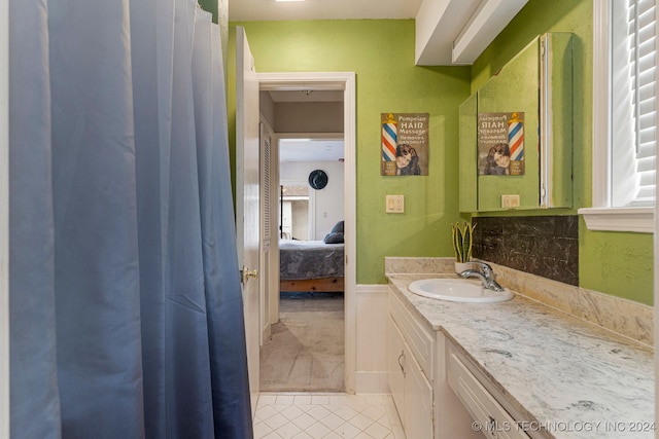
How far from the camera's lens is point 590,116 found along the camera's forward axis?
3.78ft

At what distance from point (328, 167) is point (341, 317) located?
15.1 feet

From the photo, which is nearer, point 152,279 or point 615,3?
point 152,279

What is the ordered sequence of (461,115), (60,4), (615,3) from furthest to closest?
(461,115), (615,3), (60,4)

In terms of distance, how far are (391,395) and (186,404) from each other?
1618 mm

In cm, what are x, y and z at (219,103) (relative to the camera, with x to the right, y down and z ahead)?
(-36, -38, 103)

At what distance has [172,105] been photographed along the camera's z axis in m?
0.79

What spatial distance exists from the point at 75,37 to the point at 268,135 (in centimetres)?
273

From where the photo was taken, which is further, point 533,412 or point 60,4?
point 533,412

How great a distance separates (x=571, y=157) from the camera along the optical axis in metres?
1.24

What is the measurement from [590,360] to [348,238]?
143 cm

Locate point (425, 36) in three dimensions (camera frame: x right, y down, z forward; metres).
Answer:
(0.58, -1.10, 1.89)

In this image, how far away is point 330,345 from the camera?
295cm

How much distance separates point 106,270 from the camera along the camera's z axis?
52cm

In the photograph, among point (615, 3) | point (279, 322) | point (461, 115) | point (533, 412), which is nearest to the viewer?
point (533, 412)

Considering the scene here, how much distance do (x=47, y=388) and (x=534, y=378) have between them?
3.05 ft

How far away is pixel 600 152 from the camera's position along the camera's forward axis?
3.59 feet

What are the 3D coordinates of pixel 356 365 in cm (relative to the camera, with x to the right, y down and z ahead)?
(19, 100, 213)

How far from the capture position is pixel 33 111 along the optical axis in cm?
40

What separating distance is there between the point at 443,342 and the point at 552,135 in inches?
37.9

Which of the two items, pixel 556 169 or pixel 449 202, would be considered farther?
pixel 449 202

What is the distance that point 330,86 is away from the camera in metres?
2.14

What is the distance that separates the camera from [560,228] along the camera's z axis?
1.30 metres
